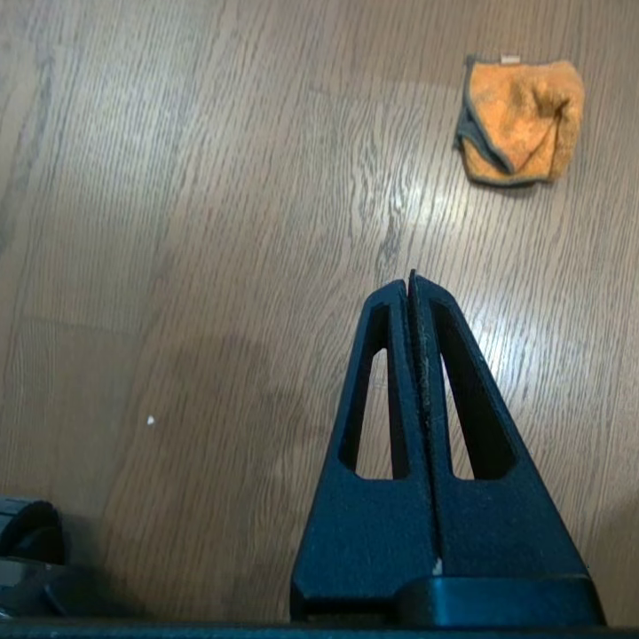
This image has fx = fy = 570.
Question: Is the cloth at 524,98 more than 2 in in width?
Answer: Yes

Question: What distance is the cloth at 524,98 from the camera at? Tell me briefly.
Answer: About 22.8 in.

